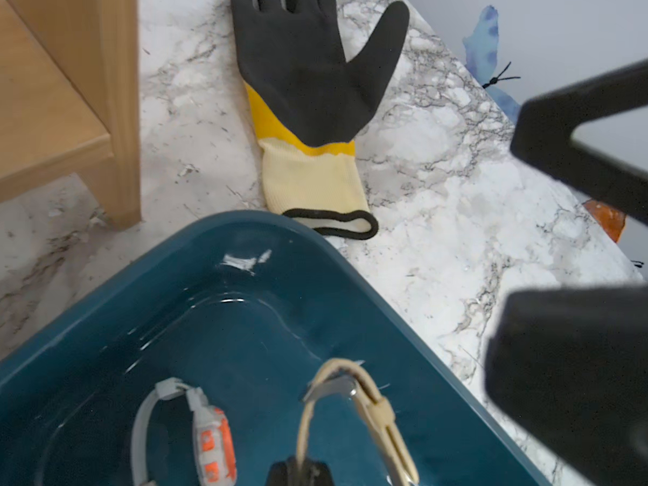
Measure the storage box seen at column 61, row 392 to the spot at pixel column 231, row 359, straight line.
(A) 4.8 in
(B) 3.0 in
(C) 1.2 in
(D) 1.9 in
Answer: (B) 3.0 in
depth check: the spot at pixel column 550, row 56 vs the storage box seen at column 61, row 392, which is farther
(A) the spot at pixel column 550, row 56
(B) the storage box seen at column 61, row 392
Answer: (A) the spot at pixel column 550, row 56
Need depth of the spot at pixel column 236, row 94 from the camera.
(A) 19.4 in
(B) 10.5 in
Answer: (B) 10.5 in
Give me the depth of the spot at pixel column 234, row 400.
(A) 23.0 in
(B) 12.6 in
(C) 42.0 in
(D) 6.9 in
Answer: (D) 6.9 in
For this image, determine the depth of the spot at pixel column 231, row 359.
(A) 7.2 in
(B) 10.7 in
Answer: (A) 7.2 in
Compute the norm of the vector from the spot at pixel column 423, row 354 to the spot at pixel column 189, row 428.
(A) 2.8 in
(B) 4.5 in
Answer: (B) 4.5 in
